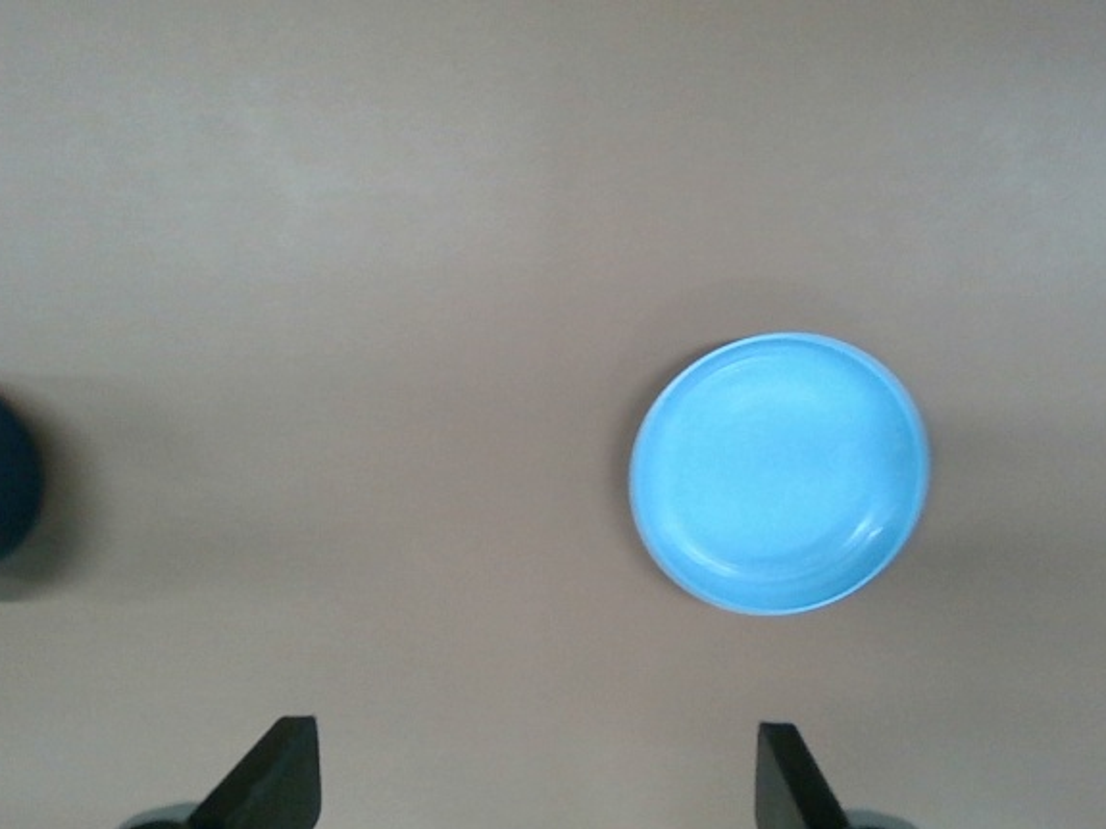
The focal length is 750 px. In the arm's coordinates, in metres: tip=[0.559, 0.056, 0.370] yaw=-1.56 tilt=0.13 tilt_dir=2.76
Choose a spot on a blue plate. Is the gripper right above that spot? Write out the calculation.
Blue plate: at (783, 456)
Spot straight below the gripper: (597, 428)
Offset right in the image ≈ 0.129 m
Offset up in the image ≈ -0.020 m
Image right, in the arm's axes = (cos(yaw), sin(yaw)) = (cos(-1.56), sin(-1.56)) = (0.011, -1.000)
Image up, in the arm's axes = (-sin(yaw), cos(yaw)) = (1.000, 0.011)
Move = offset right × image right + offset up × image up = 0.129 × (0.011, -1.000) + (-0.020) × (1.000, 0.011) = (-0.019, -0.129) m
New position = tip + move = (0.559, 0.056) + (-0.019, -0.129) = (0.540, -0.073) m
Length of the move = √((-0.019)² + (-0.129)²) = 0.130 m
Lined up (within 0.02 m)? 0.130 ≥ 0.02, so no
